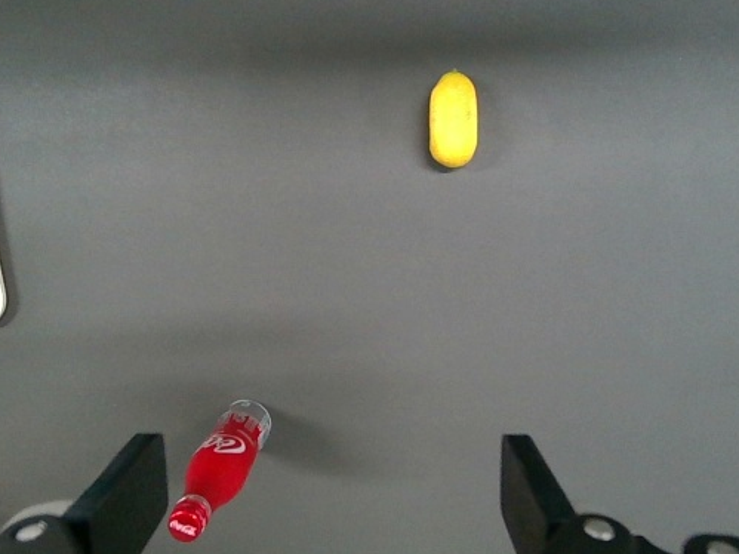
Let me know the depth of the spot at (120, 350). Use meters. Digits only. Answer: 0.608
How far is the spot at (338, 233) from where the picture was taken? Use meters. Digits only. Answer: 0.578
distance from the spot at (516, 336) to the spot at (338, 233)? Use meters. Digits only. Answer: 0.206
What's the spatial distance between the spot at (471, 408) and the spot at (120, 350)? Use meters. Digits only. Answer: 0.365
